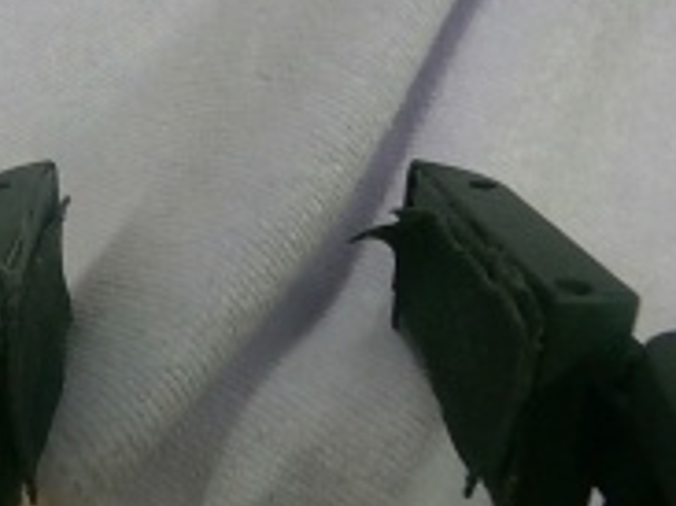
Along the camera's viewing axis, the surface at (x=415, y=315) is 0.11 m out.
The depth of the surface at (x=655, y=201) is 0.13 m.
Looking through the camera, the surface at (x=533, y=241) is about 0.09 m away.
